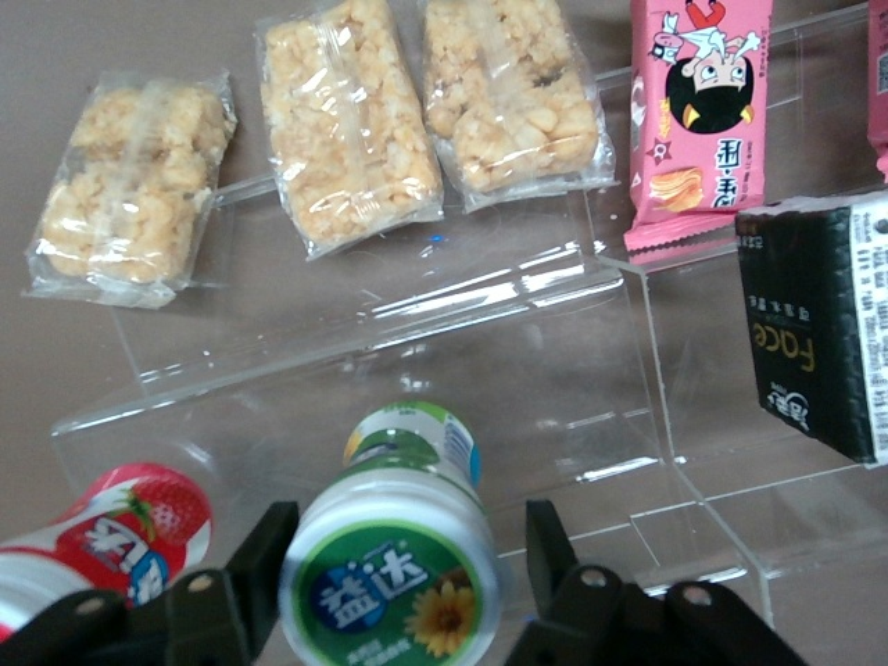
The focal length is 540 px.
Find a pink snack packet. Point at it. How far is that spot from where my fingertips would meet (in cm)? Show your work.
Where the fingertips would meet: pixel (416, 517), depth ≈ 15.5 cm
Pink snack packet: pixel (698, 49), depth ≈ 20.3 cm
Ahead = object depth − fingertip depth = 20.3 − 15.5 = 4.8 cm
Right of the fingertips ≈ 10.5 cm
Down from the fingertips ≈ -16.2 cm
Total distance = √(ahead² + right² + down²) = √(4.8² + 10.5² + (-16.2)²) = 19.9 cm
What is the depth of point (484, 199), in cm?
23.0
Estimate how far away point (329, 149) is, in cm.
23.6
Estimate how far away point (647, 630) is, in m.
0.091
